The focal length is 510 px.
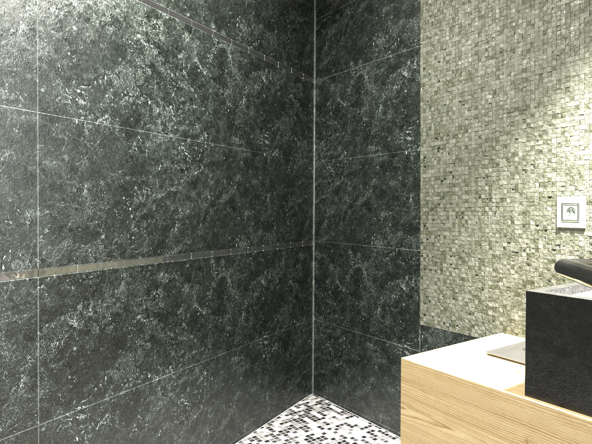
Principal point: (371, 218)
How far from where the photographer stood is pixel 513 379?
1.69 metres

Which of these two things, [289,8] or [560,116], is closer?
[560,116]

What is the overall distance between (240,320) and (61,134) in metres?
1.36

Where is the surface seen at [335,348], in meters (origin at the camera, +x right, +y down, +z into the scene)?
(-0.24, 0.87, 3.35)

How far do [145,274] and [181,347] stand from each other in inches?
16.7

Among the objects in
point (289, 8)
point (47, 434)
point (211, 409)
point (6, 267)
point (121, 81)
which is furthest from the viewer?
point (289, 8)

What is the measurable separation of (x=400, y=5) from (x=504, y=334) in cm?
187

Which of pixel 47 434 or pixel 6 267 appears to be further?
pixel 47 434

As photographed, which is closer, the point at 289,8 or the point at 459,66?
the point at 459,66

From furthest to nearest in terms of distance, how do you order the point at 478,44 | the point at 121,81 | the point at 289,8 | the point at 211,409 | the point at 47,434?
the point at 289,8, the point at 211,409, the point at 478,44, the point at 121,81, the point at 47,434

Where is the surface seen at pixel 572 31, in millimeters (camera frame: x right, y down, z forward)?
(826, -767, 2075)

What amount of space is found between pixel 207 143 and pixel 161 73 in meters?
0.41

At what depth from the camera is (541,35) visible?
2.18 m

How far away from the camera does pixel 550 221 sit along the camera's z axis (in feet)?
7.06

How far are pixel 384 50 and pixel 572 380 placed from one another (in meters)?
2.17

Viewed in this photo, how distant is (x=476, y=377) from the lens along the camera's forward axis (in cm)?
171

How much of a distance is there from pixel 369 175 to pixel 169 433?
1.72 m

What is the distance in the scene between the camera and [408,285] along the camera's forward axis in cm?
282

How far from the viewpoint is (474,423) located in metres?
1.67

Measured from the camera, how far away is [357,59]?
10.4ft

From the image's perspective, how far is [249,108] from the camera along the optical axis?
285 cm

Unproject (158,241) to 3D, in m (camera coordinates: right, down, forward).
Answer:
(-0.96, 0.11, 2.26)

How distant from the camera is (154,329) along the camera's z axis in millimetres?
2249
